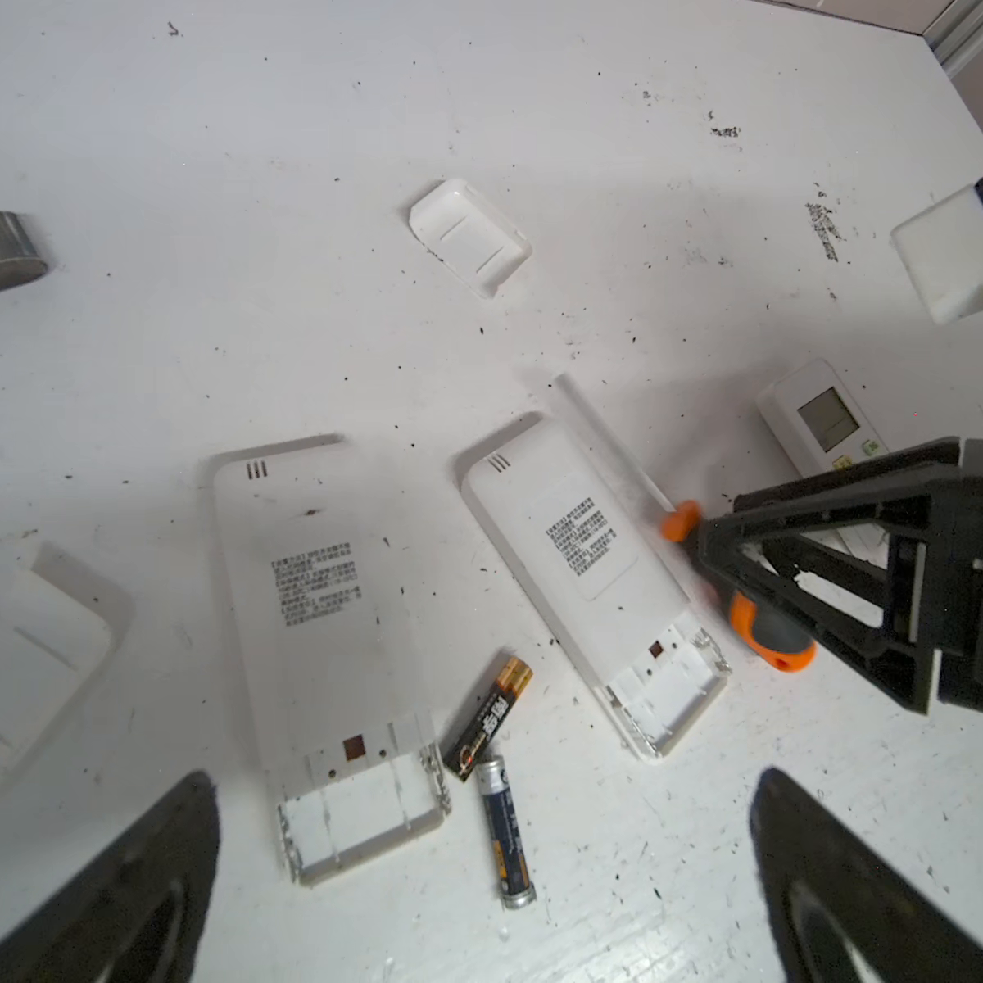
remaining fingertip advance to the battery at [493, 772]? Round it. 7cm
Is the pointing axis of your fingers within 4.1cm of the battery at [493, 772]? no
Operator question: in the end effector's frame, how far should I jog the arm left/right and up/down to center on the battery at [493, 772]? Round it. 1cm right / 8cm down
